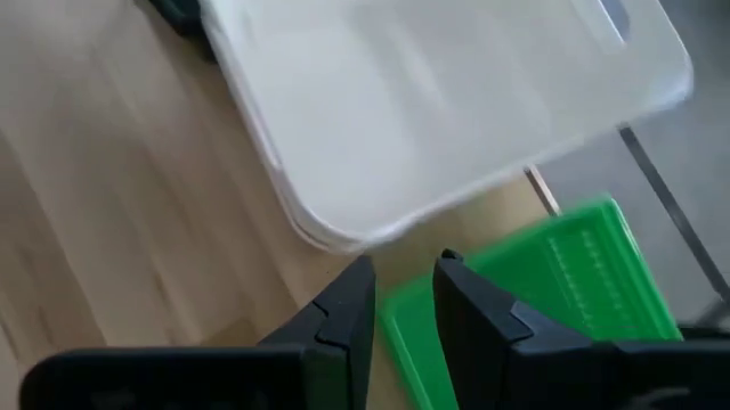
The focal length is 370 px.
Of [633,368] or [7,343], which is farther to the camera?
[7,343]

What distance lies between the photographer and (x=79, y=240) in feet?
0.795

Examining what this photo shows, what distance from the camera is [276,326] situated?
26.3 cm

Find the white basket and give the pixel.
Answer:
(422, 104)

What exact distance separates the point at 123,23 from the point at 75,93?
6.7 cm

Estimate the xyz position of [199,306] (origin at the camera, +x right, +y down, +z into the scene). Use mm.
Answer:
(-118, 69, 252)

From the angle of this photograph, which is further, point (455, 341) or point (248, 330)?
point (248, 330)

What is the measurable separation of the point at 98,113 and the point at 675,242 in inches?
75.49

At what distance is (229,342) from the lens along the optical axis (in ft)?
0.829

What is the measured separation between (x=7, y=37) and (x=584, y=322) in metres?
0.443

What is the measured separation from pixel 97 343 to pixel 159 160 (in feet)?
0.417

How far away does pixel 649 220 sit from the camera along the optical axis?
1494 mm

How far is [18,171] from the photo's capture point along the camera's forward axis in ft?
0.794

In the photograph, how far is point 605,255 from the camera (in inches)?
8.89

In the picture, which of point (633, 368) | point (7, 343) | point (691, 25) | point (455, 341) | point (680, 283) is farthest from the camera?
point (691, 25)

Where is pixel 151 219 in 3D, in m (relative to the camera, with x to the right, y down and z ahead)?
(-0.154, 0.009, 0.257)

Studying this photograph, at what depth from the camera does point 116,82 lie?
0.271 meters

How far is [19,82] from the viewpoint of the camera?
0.834 feet
